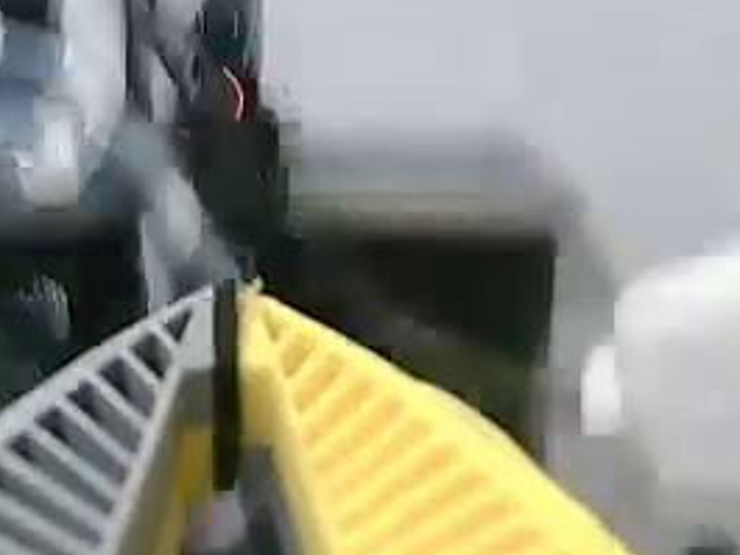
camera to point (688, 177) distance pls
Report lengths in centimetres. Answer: 172.7 centimetres
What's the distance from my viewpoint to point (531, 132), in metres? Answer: 1.728 metres
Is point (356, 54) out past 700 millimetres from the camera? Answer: yes
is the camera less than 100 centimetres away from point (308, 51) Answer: no
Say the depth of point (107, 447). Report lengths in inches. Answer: 4.1 inches
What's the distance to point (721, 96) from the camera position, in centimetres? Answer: 170.3 centimetres
